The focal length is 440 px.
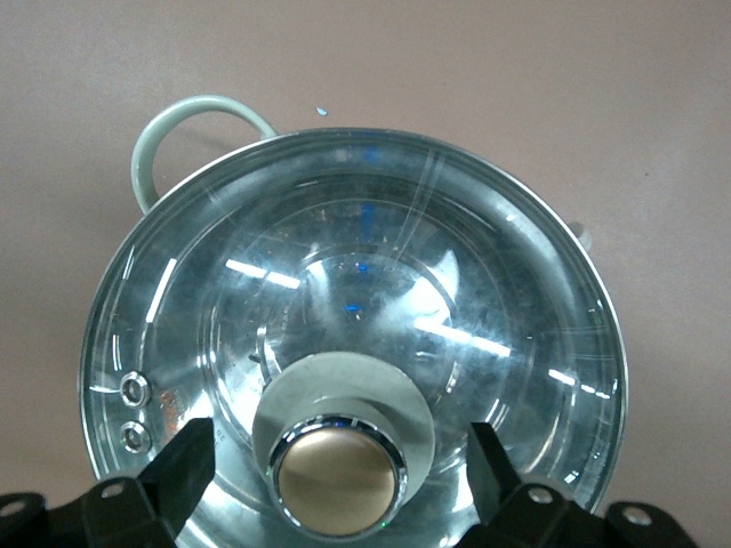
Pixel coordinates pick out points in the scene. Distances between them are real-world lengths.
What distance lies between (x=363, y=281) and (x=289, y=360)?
0.051 metres

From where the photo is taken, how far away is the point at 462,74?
30.3 centimetres

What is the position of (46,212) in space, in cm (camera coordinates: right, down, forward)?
(-23.7, -4.8, 32.1)

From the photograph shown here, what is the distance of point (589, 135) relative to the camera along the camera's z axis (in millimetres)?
306

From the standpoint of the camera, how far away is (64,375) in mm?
336

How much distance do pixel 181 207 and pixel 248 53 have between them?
0.174 meters

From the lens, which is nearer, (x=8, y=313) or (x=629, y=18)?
(x=629, y=18)

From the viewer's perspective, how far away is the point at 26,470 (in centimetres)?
34.7

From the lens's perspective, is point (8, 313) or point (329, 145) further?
point (8, 313)

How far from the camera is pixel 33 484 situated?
0.347 metres

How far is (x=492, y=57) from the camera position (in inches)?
11.87

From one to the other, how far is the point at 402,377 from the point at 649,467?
0.289m

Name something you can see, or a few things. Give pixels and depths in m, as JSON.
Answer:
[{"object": "pale loop handle", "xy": [169, 118], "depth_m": 0.192}, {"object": "copper-coloured knob", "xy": [339, 477], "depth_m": 0.137}, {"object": "lid", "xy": [343, 274], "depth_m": 0.205}]

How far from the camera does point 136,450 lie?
0.644 ft

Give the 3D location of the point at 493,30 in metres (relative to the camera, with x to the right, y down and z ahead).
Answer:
(0.085, -0.170, 0.299)

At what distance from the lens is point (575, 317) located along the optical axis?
0.601 feet

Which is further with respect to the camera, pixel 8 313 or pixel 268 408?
pixel 8 313

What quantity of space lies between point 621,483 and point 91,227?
0.443 meters
